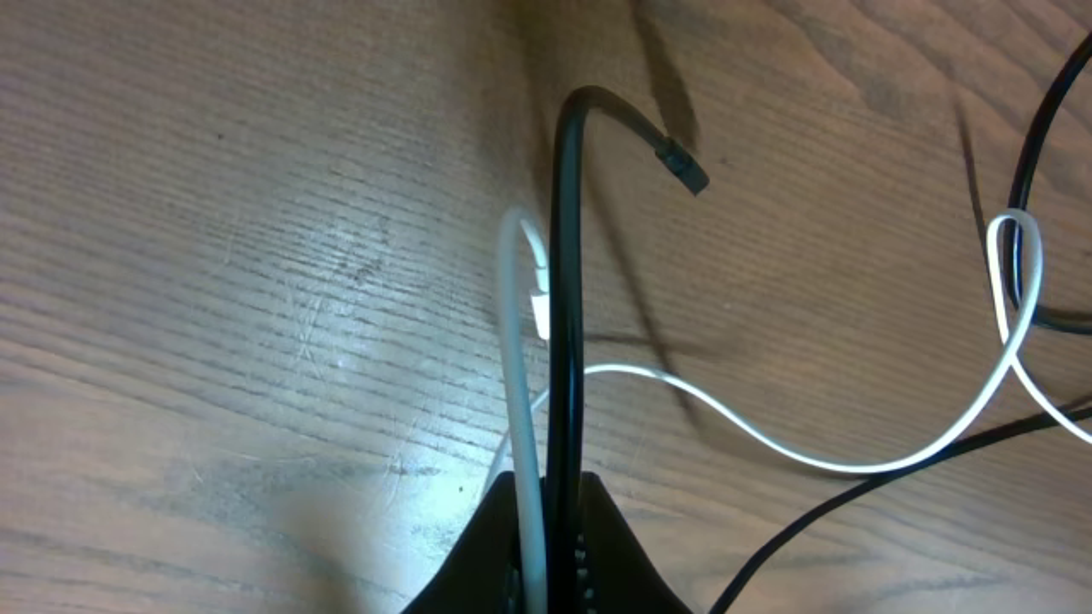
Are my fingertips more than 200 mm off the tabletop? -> Nope
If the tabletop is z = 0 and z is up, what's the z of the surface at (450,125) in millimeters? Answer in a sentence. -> The surface at (450,125) is 0 mm above the tabletop.
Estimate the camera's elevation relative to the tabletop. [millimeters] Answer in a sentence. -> The lens's height over the tabletop is 190 mm.
